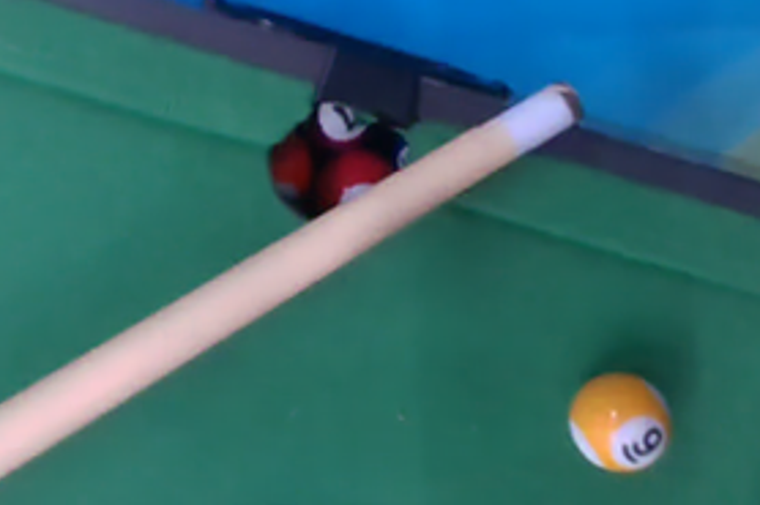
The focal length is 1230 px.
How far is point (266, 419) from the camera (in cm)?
33.3
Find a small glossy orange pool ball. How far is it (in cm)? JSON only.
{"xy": [621, 424], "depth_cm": 31.7}
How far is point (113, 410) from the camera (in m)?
0.33
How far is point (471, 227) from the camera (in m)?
0.33
